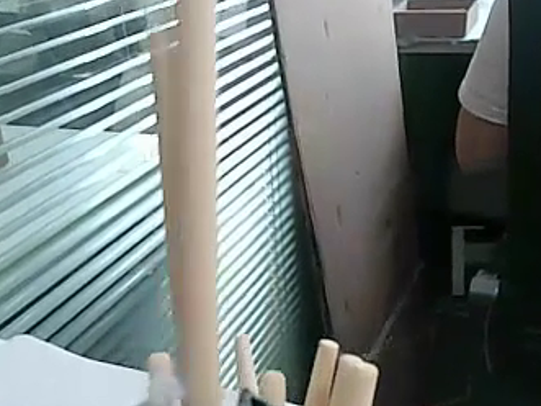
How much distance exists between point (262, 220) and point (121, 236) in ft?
0.99

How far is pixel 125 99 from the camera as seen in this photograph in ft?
2.41

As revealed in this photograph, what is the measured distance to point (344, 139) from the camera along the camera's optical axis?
1.17 m

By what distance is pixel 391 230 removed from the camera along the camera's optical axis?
1.38 metres

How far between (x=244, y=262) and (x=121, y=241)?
259mm

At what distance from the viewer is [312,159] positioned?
107.6cm

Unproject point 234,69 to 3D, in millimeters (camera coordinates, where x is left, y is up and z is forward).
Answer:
(44, 162, 921)

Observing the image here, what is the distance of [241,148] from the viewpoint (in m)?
0.94

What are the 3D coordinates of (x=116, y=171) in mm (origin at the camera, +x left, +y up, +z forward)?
(151, 32, 725)

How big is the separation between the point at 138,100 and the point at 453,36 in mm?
836

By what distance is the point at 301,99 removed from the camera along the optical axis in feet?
3.40

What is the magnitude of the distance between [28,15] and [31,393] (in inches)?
12.65

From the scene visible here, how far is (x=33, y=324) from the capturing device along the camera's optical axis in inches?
24.37

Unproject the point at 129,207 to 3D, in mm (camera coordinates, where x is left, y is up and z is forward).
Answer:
(142, -4, 745)

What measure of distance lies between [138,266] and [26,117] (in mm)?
210

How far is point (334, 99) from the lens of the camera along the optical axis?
3.703ft

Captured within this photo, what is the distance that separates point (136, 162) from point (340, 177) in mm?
477

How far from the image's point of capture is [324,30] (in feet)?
3.58
